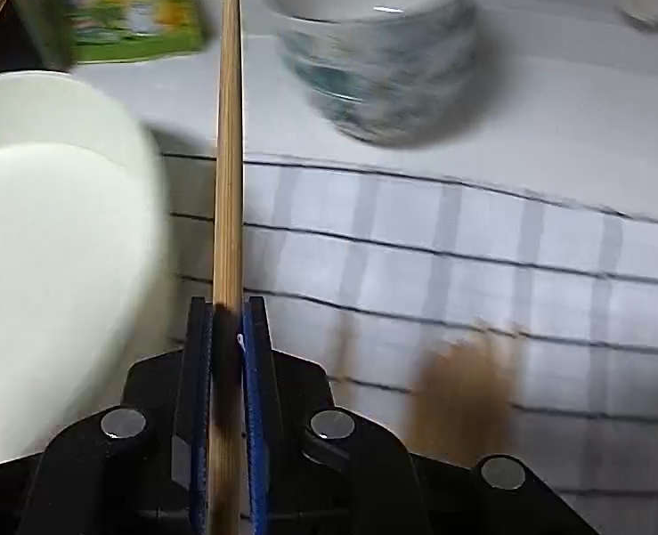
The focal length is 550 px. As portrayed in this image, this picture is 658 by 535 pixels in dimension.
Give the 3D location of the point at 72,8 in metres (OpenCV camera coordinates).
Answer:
(-0.211, -0.217, 0.386)

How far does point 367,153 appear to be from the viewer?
0.345 meters

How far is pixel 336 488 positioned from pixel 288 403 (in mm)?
19

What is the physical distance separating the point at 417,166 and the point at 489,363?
5.28 inches

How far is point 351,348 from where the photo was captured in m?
0.277

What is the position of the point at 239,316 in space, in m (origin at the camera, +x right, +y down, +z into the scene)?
(-0.021, 0.011, 0.125)

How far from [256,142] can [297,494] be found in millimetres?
308

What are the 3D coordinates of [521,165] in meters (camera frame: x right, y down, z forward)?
(0.126, -0.061, 0.334)

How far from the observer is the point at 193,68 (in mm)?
407

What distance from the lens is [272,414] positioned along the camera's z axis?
86 millimetres

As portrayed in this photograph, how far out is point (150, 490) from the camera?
70 mm

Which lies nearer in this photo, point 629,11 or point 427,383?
point 427,383

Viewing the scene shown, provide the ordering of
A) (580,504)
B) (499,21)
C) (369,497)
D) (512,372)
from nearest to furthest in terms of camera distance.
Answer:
(369,497) → (580,504) → (512,372) → (499,21)

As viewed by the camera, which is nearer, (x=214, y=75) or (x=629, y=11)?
(x=629, y=11)

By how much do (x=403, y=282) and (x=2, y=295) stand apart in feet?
0.741

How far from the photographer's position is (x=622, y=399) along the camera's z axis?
25.1 cm

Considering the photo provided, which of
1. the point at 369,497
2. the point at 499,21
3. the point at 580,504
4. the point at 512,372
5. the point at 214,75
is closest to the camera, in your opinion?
the point at 369,497

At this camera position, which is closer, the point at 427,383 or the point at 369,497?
the point at 369,497

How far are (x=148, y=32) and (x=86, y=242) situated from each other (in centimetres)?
20.7

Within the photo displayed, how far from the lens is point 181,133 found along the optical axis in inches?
14.53

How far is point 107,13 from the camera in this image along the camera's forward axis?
386 millimetres

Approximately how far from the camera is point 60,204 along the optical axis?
30.5 centimetres

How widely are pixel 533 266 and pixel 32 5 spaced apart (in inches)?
16.40
